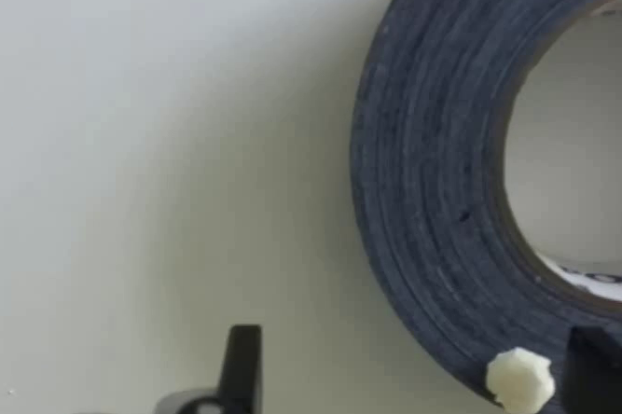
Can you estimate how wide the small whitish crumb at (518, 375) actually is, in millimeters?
17 mm
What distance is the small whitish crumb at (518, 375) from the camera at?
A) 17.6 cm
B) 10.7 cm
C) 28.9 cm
A) 17.6 cm
